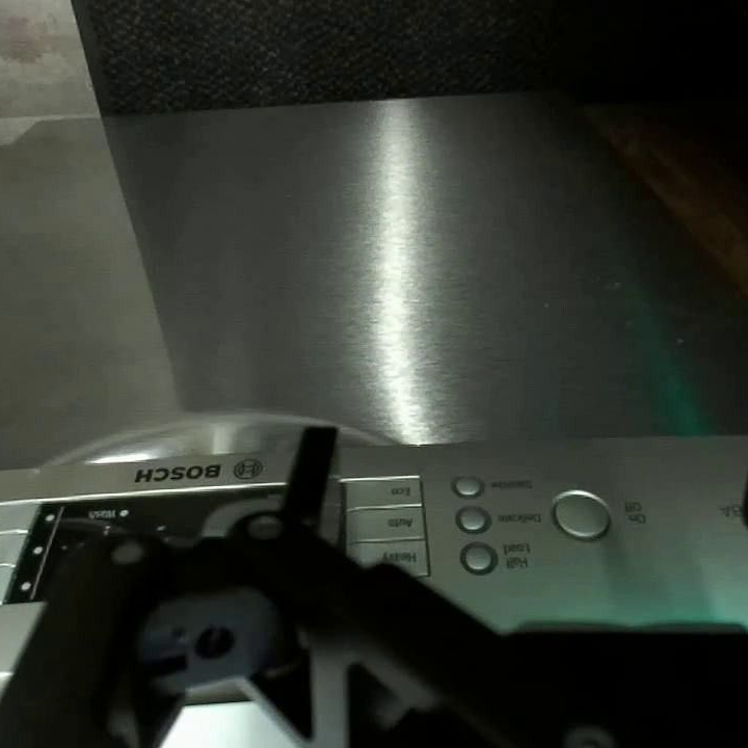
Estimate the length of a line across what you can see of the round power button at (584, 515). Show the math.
True span ≈ 2.2 cm
Opposite edges: (553, 515), (610, 515)
Apparent span = 610 - 553 = 57 px
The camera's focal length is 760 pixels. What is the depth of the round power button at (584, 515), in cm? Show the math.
Distance = focal length · true span / apparent span = 760 · 2.2 / 57 = 29.3 cm
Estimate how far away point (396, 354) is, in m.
0.409
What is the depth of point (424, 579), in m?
0.269
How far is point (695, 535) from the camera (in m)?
0.282
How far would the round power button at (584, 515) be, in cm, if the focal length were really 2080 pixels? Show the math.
Distance = focal length · true span / apparent span = 2080 · 2.2 / 57 = 80.3 cm
